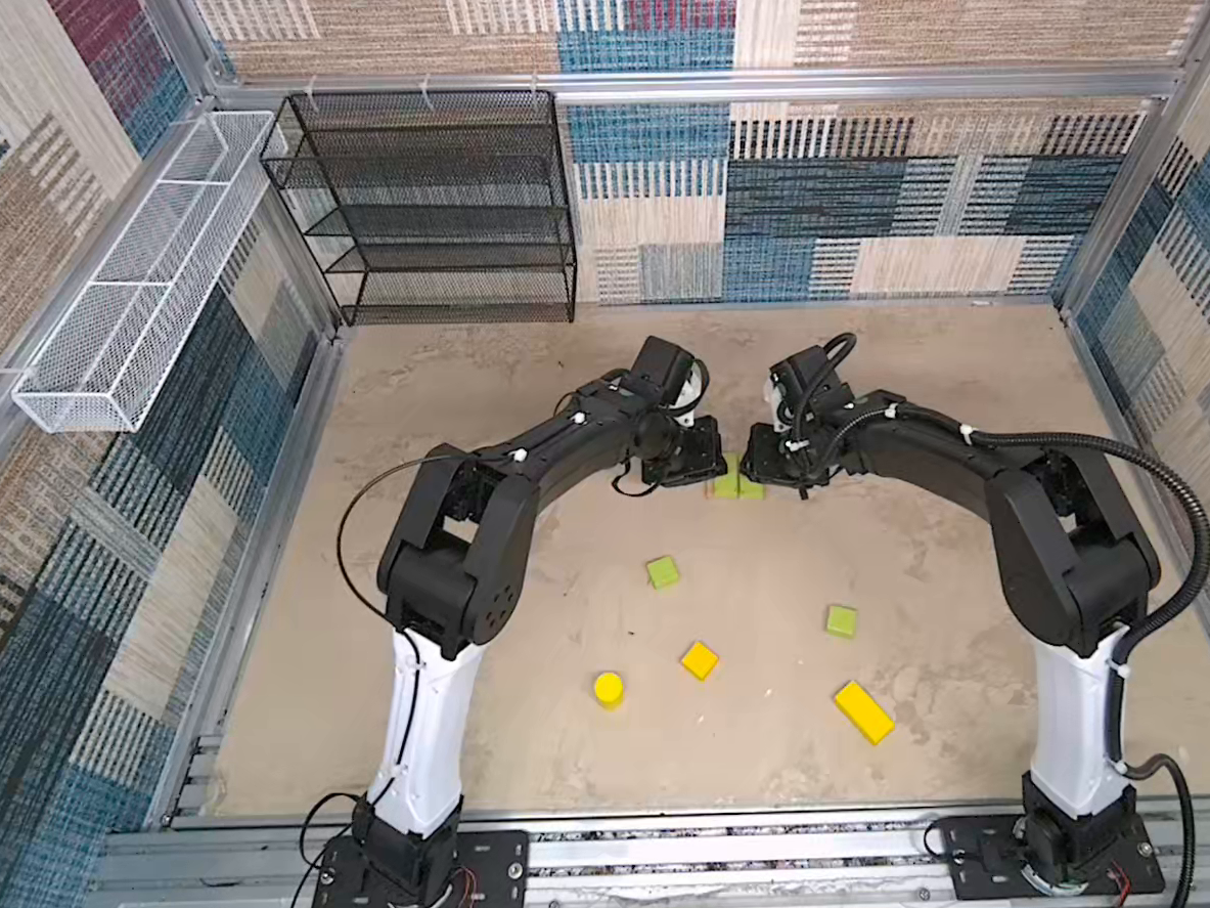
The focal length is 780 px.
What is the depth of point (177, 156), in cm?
85.8
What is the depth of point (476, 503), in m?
0.601
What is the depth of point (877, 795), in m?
0.793
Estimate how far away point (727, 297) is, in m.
1.259
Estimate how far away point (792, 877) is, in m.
0.749
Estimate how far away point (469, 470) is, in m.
0.593
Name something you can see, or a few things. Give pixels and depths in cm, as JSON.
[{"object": "long yellow block", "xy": [853, 700], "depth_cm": 84.6}, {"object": "yellow cylinder block", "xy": [611, 691], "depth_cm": 83.5}, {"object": "white wire mesh basket", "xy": [122, 322], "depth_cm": 75.3}, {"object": "black wire shelf rack", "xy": [415, 210], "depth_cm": 112.6}, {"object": "small yellow square block", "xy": [700, 660], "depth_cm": 87.3}]
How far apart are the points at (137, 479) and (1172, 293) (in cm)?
126.6
